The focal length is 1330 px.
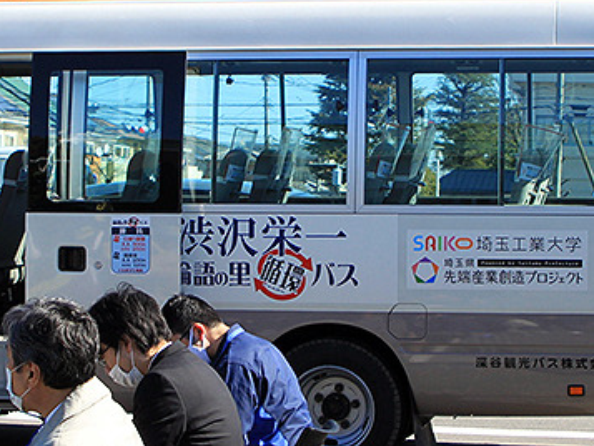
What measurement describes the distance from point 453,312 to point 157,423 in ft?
13.2

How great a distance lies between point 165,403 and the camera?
4.61 metres

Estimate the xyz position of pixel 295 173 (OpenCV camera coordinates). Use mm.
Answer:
(-11, -319, 8630)

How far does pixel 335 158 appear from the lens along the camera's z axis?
28.2ft

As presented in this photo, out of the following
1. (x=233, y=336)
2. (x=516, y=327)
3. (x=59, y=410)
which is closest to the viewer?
(x=59, y=410)

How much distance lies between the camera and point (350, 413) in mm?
8582

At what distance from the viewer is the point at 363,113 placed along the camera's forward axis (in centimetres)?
853

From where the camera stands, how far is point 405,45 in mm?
8517

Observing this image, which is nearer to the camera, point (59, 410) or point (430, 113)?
point (59, 410)

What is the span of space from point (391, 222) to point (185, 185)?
1389 mm

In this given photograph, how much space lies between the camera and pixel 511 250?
8.32m

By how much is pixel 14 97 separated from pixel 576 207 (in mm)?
3941

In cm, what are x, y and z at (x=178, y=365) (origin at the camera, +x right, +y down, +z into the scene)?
(-42, 50, 473)

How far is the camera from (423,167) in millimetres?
8478

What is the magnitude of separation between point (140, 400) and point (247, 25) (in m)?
4.57

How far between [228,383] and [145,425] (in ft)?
3.02

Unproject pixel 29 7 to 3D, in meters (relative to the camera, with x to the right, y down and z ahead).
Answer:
(-1.84, -1.48, 9.14)

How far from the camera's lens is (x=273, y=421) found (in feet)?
18.4

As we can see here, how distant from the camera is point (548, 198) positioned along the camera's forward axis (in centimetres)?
832

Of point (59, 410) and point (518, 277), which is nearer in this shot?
point (59, 410)

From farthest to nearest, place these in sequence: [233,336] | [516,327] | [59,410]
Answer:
[516,327]
[233,336]
[59,410]

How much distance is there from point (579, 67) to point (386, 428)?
258cm

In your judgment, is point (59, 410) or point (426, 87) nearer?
point (59, 410)
